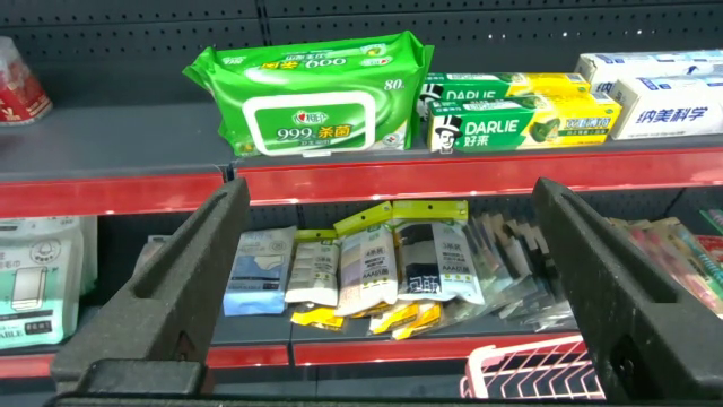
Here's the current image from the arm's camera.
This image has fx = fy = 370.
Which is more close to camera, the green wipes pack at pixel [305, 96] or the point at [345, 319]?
the green wipes pack at pixel [305, 96]

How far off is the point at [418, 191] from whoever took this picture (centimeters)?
Somewhere near 40.5 cm.

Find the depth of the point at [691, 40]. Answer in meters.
0.621 m, roughly.

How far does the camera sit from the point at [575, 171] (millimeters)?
The camera is 412 mm from the point at [575, 171].

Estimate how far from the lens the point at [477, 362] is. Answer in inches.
27.5 in or so.

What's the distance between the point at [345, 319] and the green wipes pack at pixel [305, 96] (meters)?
I get 0.525 m.

